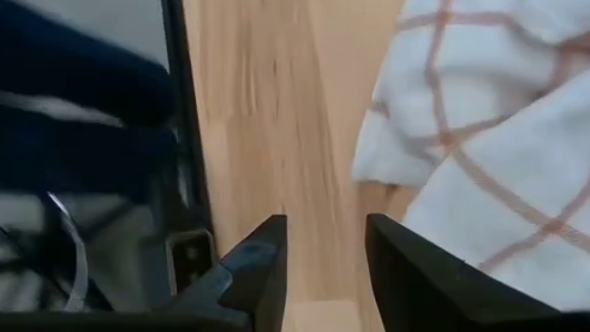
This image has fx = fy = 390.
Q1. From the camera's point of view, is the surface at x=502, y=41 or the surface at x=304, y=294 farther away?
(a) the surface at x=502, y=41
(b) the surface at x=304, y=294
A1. b

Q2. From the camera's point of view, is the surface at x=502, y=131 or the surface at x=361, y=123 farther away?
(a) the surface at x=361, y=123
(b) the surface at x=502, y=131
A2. a

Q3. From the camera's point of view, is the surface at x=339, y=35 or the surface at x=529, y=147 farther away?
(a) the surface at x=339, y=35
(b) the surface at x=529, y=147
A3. a

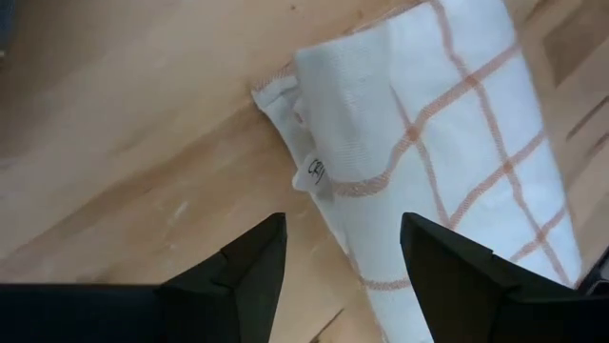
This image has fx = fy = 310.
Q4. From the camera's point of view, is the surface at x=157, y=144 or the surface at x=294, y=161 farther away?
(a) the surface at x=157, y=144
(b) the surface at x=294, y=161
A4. b

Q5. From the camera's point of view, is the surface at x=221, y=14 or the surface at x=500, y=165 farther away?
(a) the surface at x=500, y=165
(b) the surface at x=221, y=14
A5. a

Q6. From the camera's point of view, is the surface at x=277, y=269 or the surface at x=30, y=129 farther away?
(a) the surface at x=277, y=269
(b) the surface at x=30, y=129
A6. b

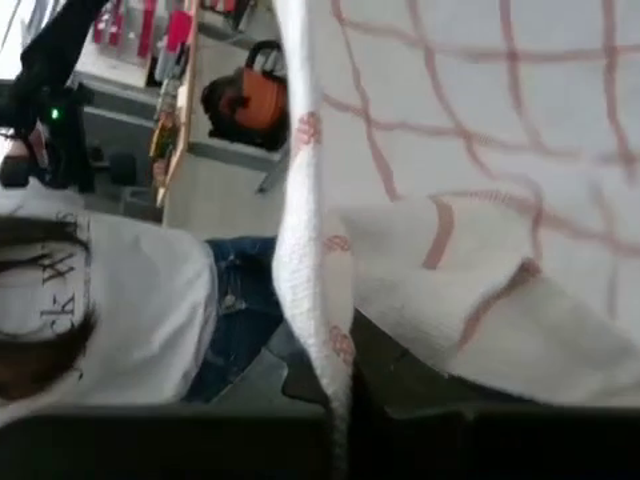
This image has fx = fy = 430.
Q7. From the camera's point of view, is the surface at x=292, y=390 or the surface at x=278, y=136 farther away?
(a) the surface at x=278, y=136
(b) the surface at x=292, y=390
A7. a

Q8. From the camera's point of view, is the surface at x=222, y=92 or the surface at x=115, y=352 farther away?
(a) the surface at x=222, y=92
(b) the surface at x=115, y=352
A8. a

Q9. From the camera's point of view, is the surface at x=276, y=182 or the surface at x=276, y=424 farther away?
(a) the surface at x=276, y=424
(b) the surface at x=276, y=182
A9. b

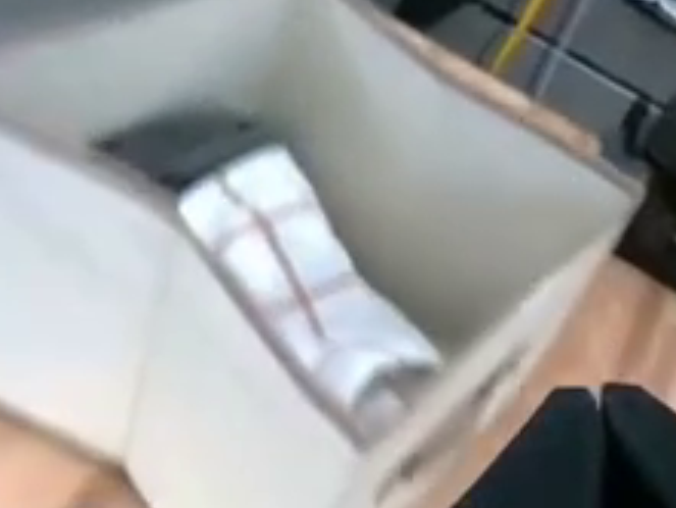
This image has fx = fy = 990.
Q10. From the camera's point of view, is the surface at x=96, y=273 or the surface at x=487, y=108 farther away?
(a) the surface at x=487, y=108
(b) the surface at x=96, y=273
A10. a

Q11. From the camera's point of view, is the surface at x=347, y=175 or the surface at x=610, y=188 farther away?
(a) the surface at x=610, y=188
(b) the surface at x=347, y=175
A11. b

